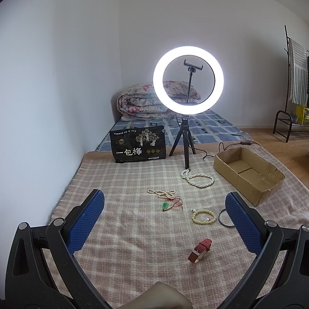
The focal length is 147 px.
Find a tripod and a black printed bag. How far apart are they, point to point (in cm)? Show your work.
Tripod: at (185, 129), depth ≈ 57.4 cm
Black printed bag: at (138, 147), depth ≈ 62.0 cm
Offset in the image plane ≈ 20.8 cm
Depth offset = 62.0 - 57.4 = 4.6 cm
Distance = √(offset in the image plane² + depth offset²) = √(20.8² + 4.6²) = 21.3 cm
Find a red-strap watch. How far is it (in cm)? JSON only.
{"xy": [200, 251], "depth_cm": 23.5}
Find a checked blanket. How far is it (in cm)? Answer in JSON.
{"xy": [127, 238], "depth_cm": 31.4}
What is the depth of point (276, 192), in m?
0.396
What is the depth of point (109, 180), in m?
0.520
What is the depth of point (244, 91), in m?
1.666
